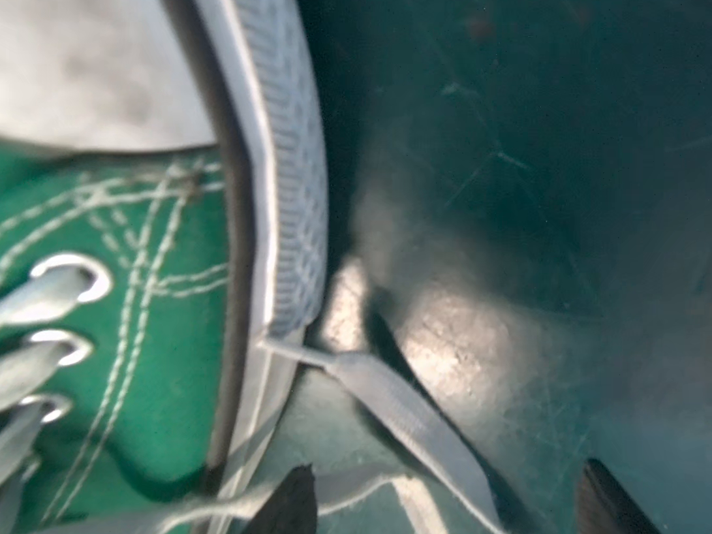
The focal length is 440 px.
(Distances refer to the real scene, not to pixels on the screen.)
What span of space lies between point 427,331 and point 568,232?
37 millimetres

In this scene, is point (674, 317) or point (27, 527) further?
point (27, 527)

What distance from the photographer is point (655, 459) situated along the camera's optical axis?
0.10 meters

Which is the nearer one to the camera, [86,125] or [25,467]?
[86,125]

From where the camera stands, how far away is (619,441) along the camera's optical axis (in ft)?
0.32

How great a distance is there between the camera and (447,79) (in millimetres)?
76

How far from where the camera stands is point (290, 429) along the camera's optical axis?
12.5 cm

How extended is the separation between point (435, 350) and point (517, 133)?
0.05 metres

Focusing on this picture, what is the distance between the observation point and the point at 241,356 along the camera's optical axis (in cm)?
9.2

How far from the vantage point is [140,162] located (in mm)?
71

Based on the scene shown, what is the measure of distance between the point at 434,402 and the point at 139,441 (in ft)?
0.20

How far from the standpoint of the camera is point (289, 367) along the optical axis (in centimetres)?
10.7

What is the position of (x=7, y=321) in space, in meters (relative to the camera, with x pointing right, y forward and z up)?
(-0.052, 0.080, -0.007)

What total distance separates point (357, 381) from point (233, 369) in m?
0.03

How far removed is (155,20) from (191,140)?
1.6 cm

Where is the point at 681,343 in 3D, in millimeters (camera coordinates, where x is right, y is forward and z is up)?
(68, 82, -15)

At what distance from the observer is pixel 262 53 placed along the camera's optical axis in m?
0.07

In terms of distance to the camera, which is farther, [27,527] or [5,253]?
[27,527]

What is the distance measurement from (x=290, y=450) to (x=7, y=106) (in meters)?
0.10

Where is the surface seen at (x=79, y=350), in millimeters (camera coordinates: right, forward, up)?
(-46, 87, -13)

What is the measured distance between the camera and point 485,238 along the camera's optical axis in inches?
3.41
